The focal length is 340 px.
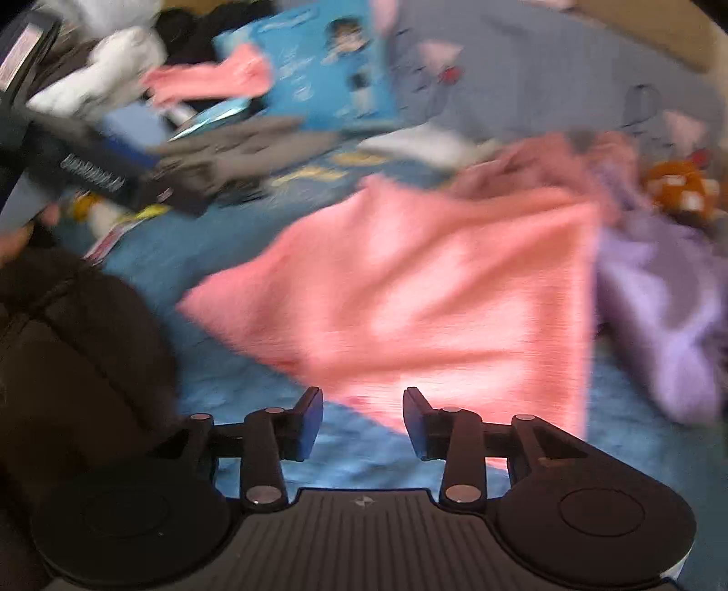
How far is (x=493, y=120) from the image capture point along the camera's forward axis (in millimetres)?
603

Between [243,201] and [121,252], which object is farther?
[243,201]

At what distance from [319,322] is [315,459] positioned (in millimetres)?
93

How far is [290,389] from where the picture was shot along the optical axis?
19.9 cm

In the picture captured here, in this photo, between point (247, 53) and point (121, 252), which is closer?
point (121, 252)

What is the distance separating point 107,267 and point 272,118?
0.404 meters

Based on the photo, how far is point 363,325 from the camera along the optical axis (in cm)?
22.4

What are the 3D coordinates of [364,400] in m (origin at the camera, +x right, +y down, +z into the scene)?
(0.000, 0.049, 0.195)

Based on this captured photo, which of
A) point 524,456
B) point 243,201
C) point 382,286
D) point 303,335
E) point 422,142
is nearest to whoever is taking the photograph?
point 524,456

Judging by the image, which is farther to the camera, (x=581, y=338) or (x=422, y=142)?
(x=422, y=142)

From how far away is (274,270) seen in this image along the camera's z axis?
0.827ft

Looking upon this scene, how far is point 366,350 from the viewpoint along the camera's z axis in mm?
213

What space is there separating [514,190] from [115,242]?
50.9 cm

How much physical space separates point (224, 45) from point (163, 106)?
309mm

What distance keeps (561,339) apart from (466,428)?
159 mm

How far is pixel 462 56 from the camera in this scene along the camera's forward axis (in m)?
0.576

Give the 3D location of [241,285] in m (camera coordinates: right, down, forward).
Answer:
(-0.091, -0.023, 0.238)

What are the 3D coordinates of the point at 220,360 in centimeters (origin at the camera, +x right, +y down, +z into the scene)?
(-9.6, 2.9, 20.9)

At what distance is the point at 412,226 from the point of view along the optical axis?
317mm

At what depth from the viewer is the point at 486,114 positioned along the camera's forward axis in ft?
1.988

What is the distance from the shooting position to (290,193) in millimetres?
400

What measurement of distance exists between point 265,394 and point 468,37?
2.704ft

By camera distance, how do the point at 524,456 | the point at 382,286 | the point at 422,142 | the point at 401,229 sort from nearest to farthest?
the point at 524,456
the point at 382,286
the point at 401,229
the point at 422,142
